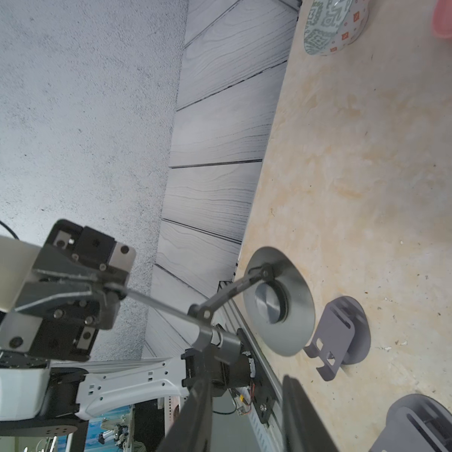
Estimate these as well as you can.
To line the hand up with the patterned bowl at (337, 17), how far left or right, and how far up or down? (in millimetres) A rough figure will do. 122 to the right, 190 up
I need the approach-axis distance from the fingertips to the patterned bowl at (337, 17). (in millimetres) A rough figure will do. 389
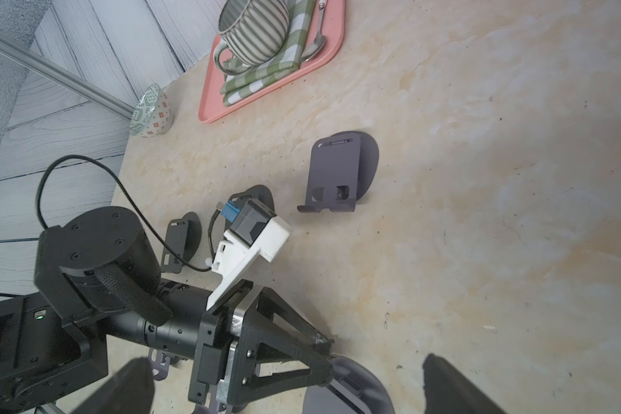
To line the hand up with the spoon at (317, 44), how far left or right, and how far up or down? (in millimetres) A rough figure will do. 36 to the right, 96 up
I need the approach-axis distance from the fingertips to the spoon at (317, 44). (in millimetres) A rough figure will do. 364
